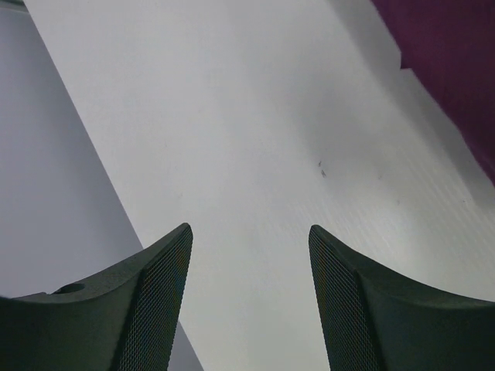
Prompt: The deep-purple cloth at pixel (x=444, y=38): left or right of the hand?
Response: right

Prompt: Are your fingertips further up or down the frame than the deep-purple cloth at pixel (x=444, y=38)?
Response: down

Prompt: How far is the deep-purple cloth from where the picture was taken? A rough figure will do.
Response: roughly 7 inches

